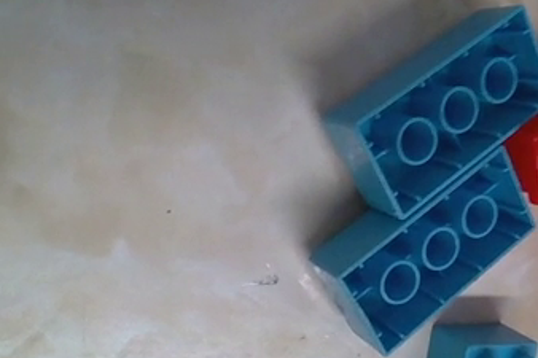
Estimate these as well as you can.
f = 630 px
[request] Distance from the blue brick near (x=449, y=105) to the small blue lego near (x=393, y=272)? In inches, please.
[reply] 2.0 in.
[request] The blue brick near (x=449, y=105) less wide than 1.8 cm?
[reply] Nope.
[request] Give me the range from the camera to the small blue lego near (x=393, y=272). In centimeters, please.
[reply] 18.4 cm.
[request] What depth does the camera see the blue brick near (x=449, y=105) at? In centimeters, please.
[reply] 18.1 cm.
